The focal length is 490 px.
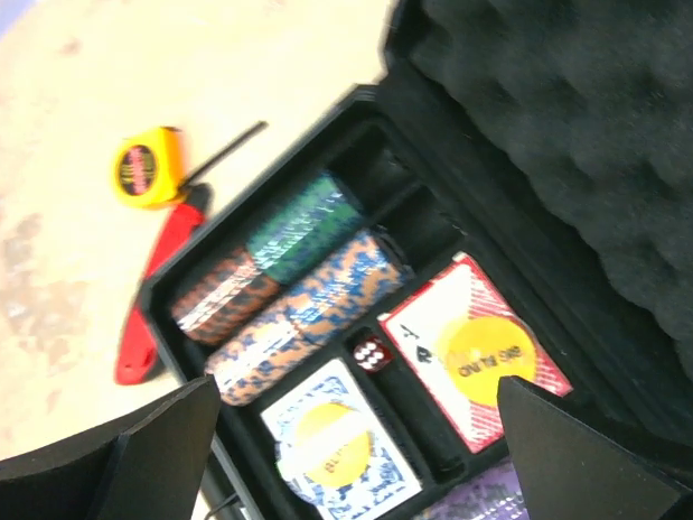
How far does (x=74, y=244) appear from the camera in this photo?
1.383ft

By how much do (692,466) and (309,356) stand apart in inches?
10.01

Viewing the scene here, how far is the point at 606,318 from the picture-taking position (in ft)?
0.702

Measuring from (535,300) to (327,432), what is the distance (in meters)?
0.143

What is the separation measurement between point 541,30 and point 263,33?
23.2cm

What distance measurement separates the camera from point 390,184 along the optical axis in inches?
12.27

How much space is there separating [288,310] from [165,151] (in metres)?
0.169

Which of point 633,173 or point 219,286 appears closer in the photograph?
point 633,173

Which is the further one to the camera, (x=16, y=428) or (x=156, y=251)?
(x=16, y=428)

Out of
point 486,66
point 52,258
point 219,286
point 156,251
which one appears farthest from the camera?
point 52,258

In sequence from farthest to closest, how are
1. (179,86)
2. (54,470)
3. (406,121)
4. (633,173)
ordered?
(179,86) → (406,121) → (633,173) → (54,470)

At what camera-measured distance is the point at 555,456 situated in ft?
0.332

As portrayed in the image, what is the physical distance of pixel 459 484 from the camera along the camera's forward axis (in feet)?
0.876

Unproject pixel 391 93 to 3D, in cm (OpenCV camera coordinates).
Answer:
(2.4, -9.0, 26.3)

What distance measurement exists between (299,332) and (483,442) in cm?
12.0

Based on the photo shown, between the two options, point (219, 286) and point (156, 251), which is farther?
point (156, 251)

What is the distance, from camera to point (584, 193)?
0.220 m

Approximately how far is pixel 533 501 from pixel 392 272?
0.168 meters

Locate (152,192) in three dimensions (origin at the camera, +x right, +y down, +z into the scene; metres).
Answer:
(-0.144, -0.051, 0.368)

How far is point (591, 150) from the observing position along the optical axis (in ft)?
0.661

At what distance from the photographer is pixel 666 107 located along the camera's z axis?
173 millimetres

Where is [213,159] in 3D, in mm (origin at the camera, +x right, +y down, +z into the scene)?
(-101, -76, 374)

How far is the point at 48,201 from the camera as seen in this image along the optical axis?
43.6cm
